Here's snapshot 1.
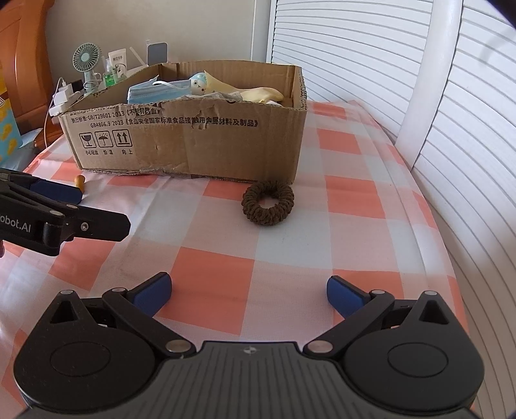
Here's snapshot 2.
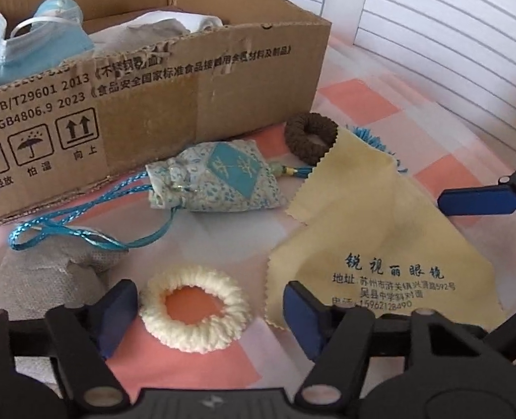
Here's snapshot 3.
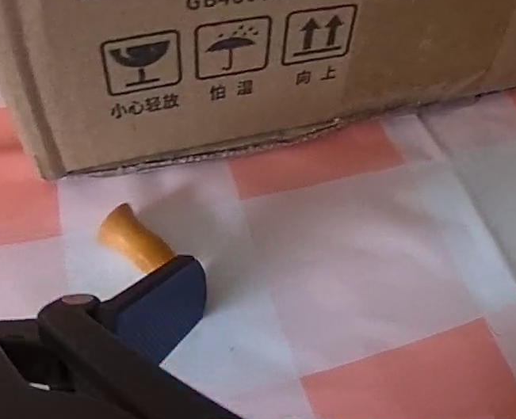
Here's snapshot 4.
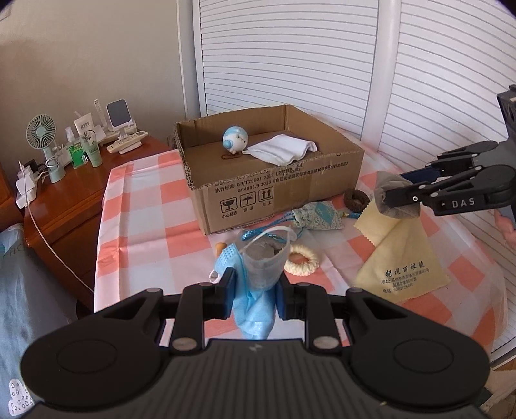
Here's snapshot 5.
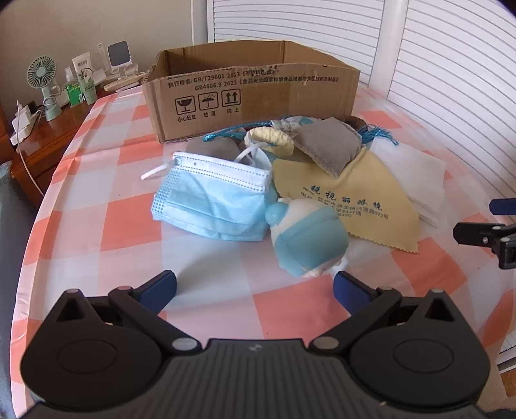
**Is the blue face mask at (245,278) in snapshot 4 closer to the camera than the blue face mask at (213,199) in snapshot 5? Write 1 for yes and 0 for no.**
1

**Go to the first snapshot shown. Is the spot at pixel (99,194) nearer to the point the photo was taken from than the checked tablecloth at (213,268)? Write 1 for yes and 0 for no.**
0

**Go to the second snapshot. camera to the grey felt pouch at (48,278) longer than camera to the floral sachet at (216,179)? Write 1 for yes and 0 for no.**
0

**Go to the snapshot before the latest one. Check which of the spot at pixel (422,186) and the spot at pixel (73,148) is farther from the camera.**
The spot at pixel (73,148).

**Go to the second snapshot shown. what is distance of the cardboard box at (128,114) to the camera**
16.9 cm.

